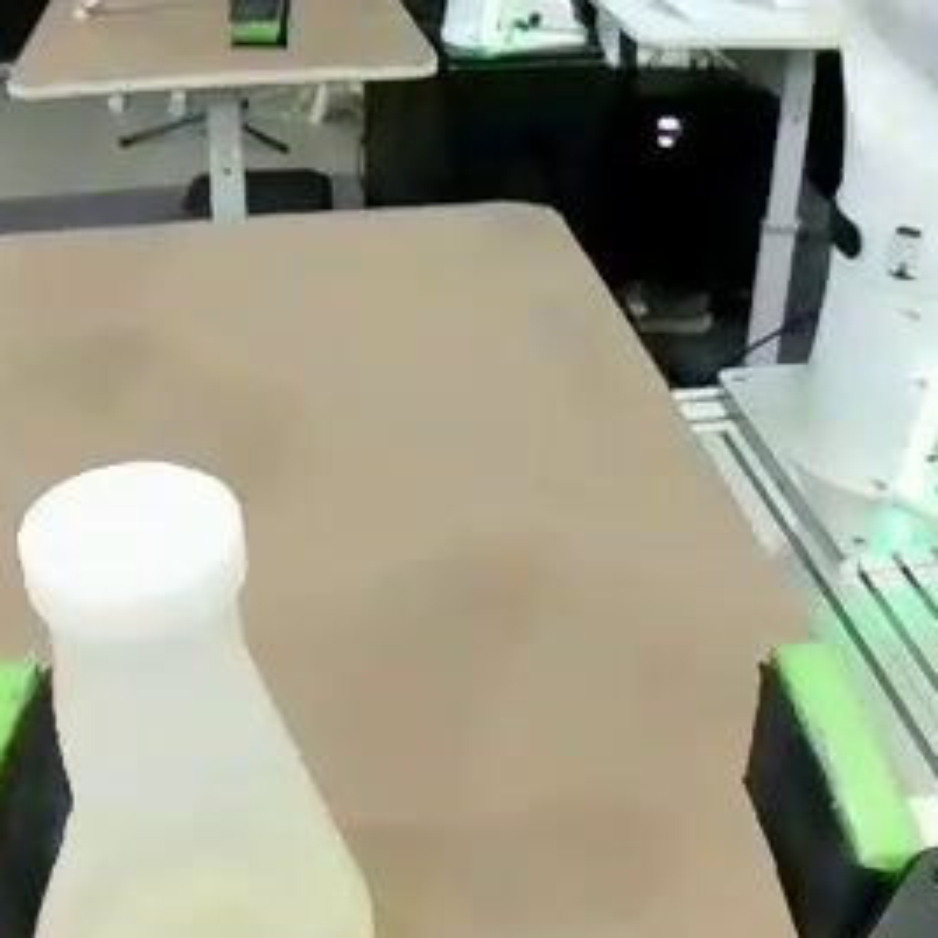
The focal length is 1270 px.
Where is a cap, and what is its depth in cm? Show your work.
Pixel: (131, 551)
Edges: (21, 569), (242, 532)
Size in the image = √((242 − 21)² + (569 − 532)²) = 224 px
Actual size ≈ 5.0 cm
Depth = focal length × actual size ÷ size in the image = 1270 × 5.0 ÷ 224 = 28.3 cm
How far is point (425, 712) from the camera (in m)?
0.462
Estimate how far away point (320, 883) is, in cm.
32.1
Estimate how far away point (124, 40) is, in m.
1.858
